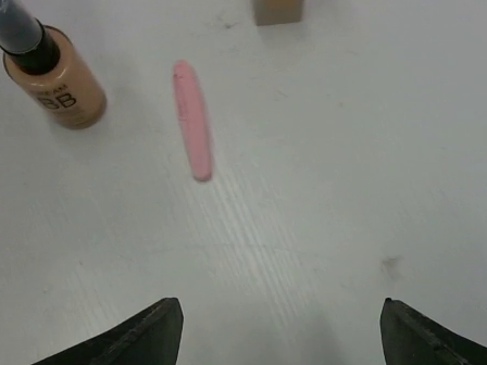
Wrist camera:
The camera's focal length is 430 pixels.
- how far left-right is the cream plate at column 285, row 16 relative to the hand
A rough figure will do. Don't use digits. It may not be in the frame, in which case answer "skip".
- skip
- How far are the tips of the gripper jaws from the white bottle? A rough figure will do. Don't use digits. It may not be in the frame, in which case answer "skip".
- skip
